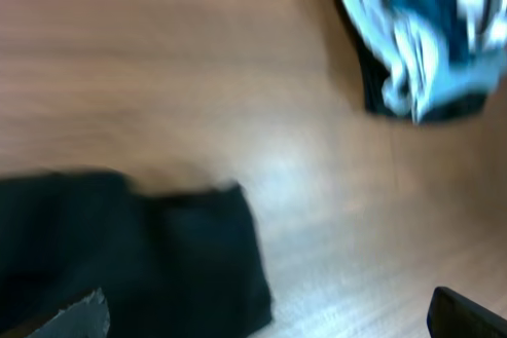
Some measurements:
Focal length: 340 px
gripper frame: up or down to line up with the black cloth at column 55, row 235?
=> It's down in the gripper's frame.
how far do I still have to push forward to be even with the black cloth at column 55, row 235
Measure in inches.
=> Estimated 3 inches.
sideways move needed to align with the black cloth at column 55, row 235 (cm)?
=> About 12 centimeters left.
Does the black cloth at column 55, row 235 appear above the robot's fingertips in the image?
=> Yes.
